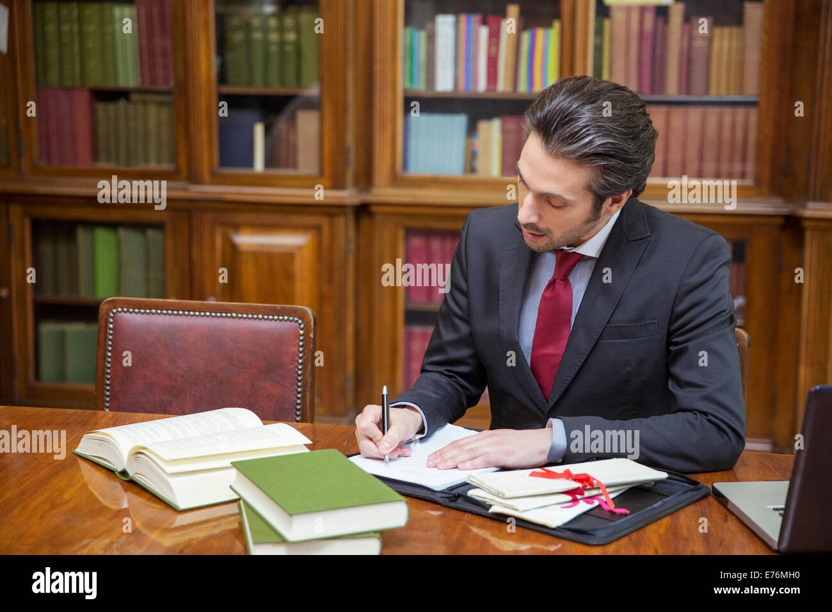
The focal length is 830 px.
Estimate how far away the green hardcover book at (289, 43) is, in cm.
323.2
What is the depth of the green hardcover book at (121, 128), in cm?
340.8
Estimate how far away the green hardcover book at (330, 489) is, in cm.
97.3
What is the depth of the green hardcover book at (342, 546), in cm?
94.4
